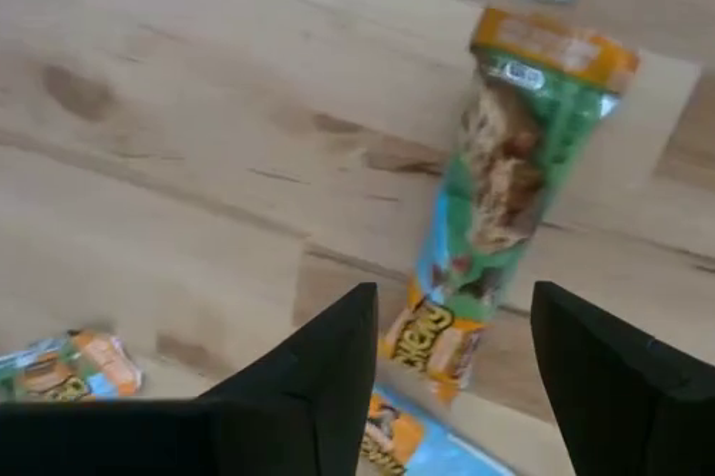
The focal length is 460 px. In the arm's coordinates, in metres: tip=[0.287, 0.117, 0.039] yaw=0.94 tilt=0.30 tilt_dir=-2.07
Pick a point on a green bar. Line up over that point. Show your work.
Green bar: at (510, 207)
Going straight down, the gripper lands at: (479, 245)
Error right in the picture ≈ 0.008 m
Error up in the picture ≈ 0.013 m
Picture right, in the arm's axes = (cos(yaw), sin(yaw)) = (cos(0.94), sin(0.94)) = (0.590, 0.808)
Picture up, in the arm's axes = (-sin(yaw), cos(yaw)) = (-0.808, 0.590)
Move = error right × picture right + error up × picture up = 0.008 × (0.590, 0.808) + 0.013 × (-0.808, 0.590) = (-0.006, 0.014) m
New position = tip + move = (0.287, 0.117) + (-0.006, 0.014) = (0.281, 0.131) m
Distance to move = √((-0.006)² + 0.014²) = 0.015 m
Lined up to begin with (within 0.02 m)? 0.015 < 0.02, so yes
